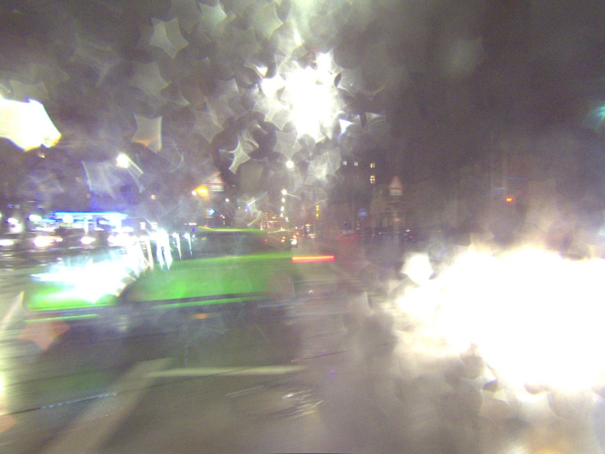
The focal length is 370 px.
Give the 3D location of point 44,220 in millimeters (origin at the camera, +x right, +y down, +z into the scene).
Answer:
(-44588, -1078, 65716)

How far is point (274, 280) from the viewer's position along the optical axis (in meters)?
6.15

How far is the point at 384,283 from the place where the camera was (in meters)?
9.09

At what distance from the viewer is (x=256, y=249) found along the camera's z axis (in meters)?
6.03

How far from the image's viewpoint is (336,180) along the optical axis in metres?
66.0

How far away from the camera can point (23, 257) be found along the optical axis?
17.6 metres

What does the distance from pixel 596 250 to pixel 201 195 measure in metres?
19.1

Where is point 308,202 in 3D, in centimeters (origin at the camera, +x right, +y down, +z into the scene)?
(108, -406, 6609)

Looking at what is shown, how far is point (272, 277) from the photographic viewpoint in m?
6.10

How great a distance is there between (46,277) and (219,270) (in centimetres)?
716

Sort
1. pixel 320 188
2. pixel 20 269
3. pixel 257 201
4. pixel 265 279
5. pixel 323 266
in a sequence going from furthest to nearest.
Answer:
1. pixel 320 188
2. pixel 257 201
3. pixel 20 269
4. pixel 323 266
5. pixel 265 279

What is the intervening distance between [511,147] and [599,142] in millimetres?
16519

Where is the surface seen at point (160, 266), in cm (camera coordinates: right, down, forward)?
(-202, 54, 535)

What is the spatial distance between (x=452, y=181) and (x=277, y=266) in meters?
30.9

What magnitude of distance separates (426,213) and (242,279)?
36463 millimetres

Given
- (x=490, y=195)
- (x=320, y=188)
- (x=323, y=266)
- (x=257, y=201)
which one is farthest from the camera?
(x=320, y=188)

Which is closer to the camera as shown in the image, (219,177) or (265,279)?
(265,279)

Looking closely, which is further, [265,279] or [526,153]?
[526,153]

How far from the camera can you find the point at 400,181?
70.5ft

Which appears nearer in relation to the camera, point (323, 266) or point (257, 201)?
point (323, 266)

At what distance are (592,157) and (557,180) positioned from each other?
13.6m

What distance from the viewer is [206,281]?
561 cm

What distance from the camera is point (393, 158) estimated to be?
50.5 meters
